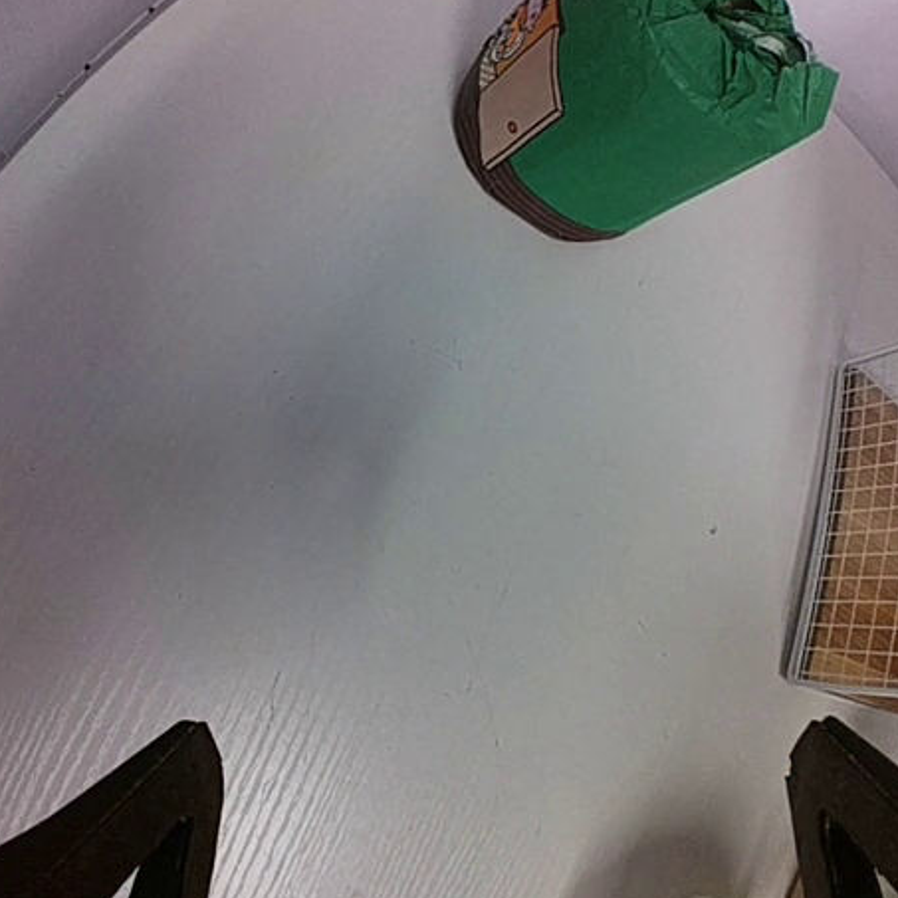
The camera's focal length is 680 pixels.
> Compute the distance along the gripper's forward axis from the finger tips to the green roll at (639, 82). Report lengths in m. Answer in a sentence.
The axial distance from the jaws to the green roll at (639, 82) is 0.166 metres.
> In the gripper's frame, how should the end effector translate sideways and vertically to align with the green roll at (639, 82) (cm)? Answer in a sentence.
In the gripper's own frame, pointing the fingers straight at the green roll at (639, 82) calls for a shift of 4.2 centimetres right and 10.3 centimetres up.
